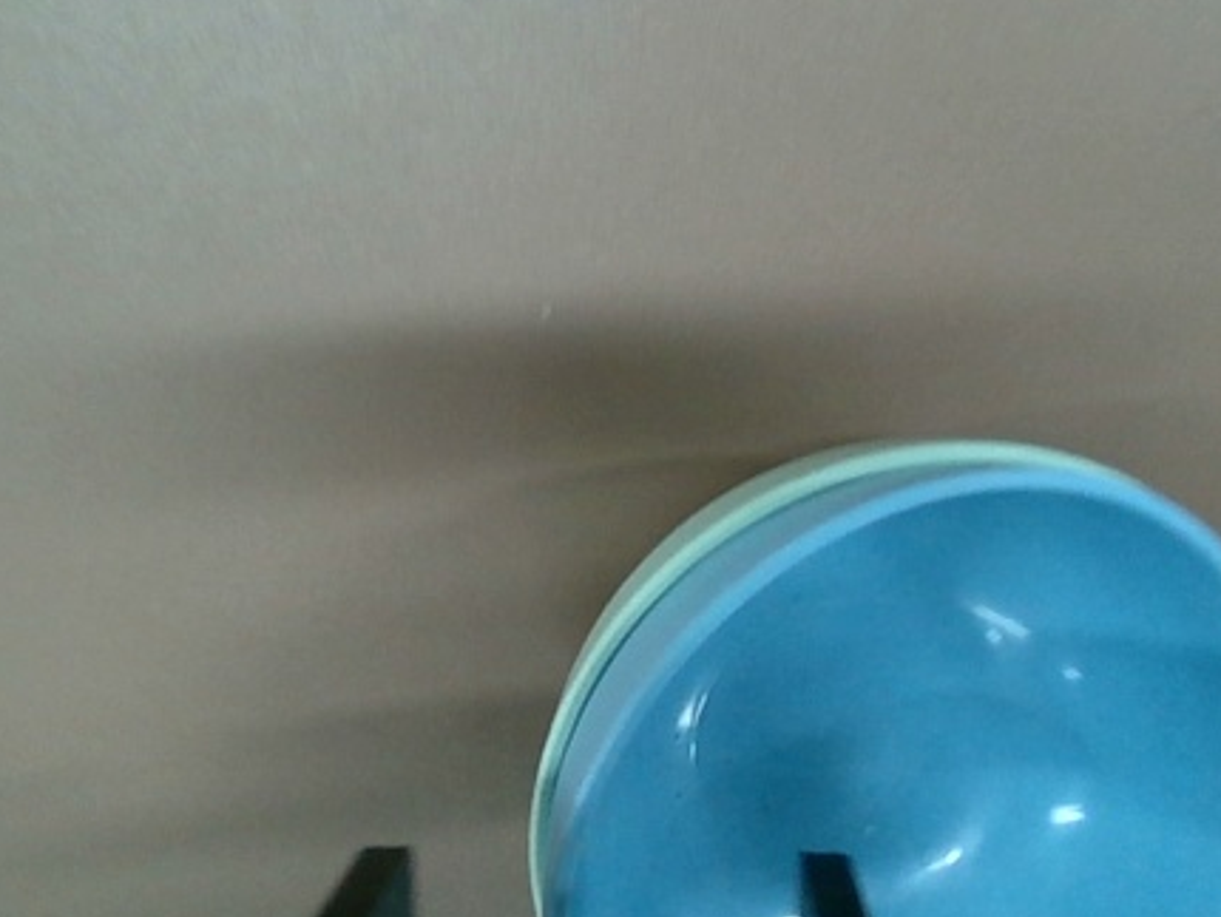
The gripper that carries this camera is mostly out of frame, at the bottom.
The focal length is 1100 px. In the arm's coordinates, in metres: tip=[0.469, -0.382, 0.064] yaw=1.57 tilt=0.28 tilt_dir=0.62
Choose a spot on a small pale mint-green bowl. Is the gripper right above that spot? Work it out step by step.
Small pale mint-green bowl: at (609, 665)
Spot straight below the gripper: (588, 814)
Gap right in the picture: about 0.004 m
Gap up in the picture: about 0.031 m
Picture right, in the arm's axes = (cos(yaw), sin(yaw)) = (cos(1.57), sin(1.57)) = (0.001, 1.000)
Picture up, in the arm's axes = (-sin(yaw), cos(yaw)) = (-1.000, 0.001)
Move = gap right * picture right + gap up * picture up = 0.004 * (0.001, 1.000) + 0.031 * (-1.000, 0.001) = (-0.031, 0.004) m
Target = tip + move = (0.469, -0.382) + (-0.031, 0.004) = (0.438, -0.378) m
Distance to move = sqrt((-0.031)^2 + 0.004^2) = 0.031 m
Lined up (within 0.02 m)? 0.031 >= 0.02, so no
